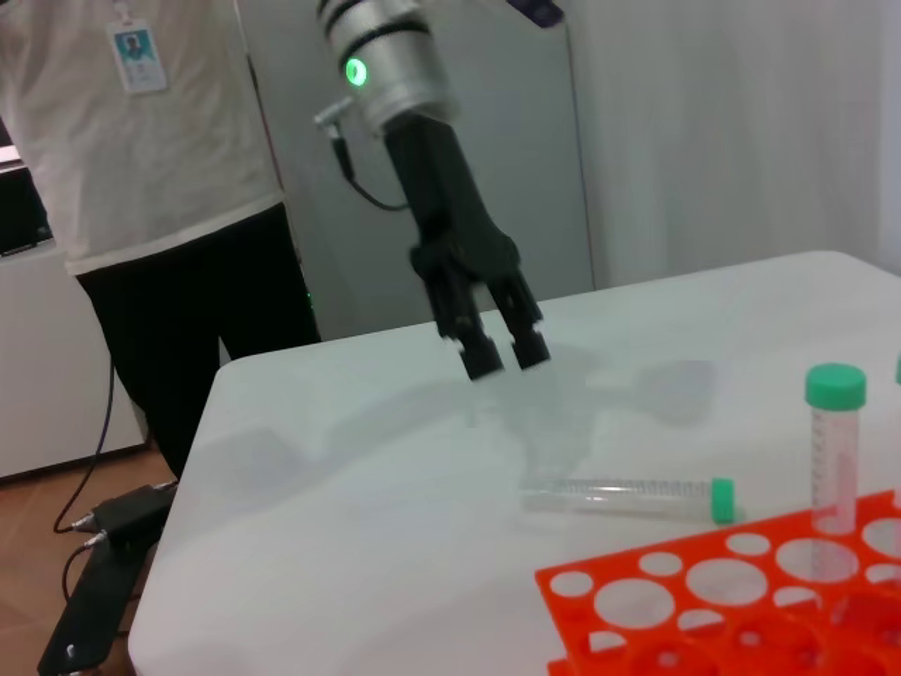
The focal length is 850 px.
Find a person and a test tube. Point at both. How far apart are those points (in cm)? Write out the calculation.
Person: at (155, 155), depth ≈ 121.0 cm
Test tube: at (628, 496), depth ≈ 50.0 cm
Difference across the image ≈ 63.4 cm
Depth difference = 121.0 − 50.0 = 71.0 cm
Straight-line distance = √(difference across the image² + depth difference²) = √(63.4² + 71.0²) = 95.2 cm
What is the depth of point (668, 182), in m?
1.400
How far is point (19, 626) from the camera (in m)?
1.607
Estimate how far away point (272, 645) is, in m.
0.416
